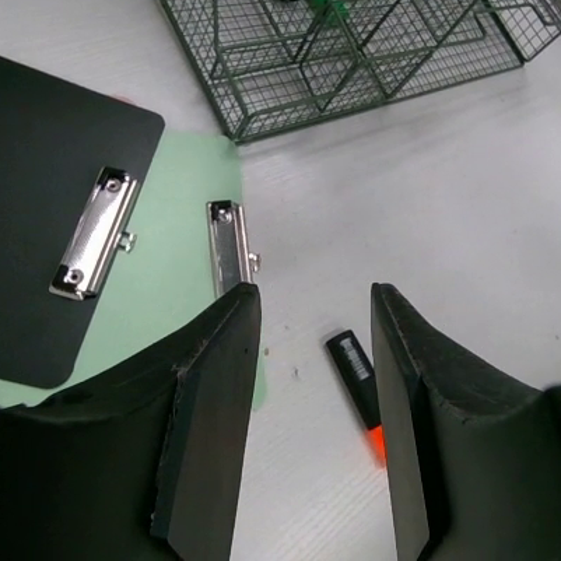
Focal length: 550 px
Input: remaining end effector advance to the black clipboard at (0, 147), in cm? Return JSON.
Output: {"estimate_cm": 20.3}
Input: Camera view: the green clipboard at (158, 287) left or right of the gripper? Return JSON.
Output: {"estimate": "left"}
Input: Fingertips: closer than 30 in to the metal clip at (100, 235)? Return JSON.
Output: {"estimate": true}
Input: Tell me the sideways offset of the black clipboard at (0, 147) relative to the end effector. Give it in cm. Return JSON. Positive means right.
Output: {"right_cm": -22.6}
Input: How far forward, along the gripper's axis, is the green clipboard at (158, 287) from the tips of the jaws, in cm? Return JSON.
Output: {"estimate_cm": 13.3}
